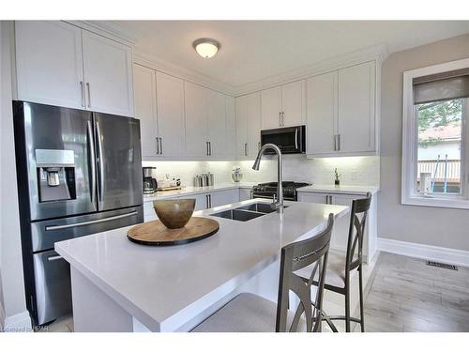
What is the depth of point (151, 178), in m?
3.021
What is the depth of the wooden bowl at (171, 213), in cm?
117.8
